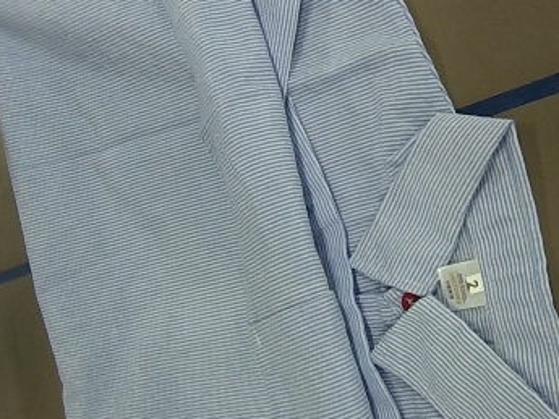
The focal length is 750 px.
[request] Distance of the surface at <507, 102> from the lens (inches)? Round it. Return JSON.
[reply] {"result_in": 15}
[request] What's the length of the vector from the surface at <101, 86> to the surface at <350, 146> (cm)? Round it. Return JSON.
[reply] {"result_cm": 22}
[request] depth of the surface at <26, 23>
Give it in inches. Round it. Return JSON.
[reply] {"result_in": 24}
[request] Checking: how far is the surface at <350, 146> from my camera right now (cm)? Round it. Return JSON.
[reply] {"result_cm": 45}
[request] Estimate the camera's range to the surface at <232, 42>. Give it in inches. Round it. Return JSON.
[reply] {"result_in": 20}
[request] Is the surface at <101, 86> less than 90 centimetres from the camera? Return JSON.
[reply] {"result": true}
